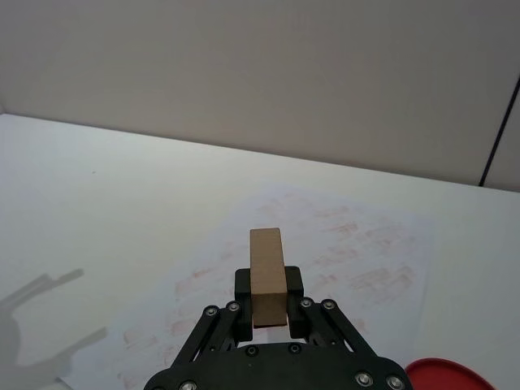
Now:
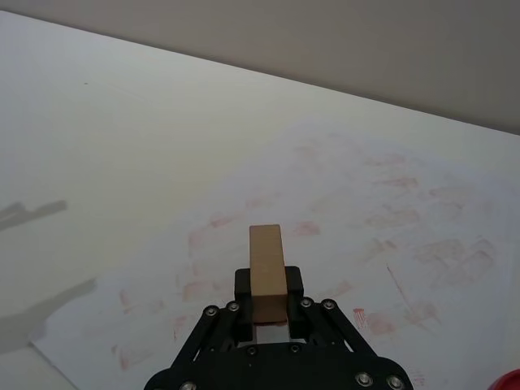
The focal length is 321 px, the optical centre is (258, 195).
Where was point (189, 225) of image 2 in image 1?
[176, 278]
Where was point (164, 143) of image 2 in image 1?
[155, 216]
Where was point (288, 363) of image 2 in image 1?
on the gripper
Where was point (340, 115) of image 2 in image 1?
[297, 178]
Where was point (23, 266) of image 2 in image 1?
[48, 322]
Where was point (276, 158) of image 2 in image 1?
[245, 219]
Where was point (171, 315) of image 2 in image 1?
[162, 347]
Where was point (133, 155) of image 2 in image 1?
[131, 228]
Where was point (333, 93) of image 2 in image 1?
[292, 160]
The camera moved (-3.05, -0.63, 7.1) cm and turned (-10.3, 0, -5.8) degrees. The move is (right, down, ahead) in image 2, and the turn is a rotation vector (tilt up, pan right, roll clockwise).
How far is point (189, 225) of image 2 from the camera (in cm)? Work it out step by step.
Same point in image 1: (176, 278)
Lens distortion: small
Corrected for the turn = (176, 278) rotated by (10.3, 0, 5.8) degrees = (173, 210)
Shift in x = 173 - 189 = -16 px
Pixels from centre = 173 - 258 = -85 px
Depth = (focal length * move right - pixels from centre * move ahead) / shift = (321 * (-3.05) - (-85) * 7.1) / (-16) = (-979.05 - (-603.5)) / (-16) = -375.55 / (-16) = 23.5 cm
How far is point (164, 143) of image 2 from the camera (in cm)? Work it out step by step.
Same point in image 1: (155, 216)
Lens distortion: small
Corrected for the turn = (155, 216) rotated by (10.3, 0, 5.8) degrees = (156, 148)
Shift in x = 156 - 164 = -8 px, too small to triangulate
Depth by eye ≈ 29.6 cm
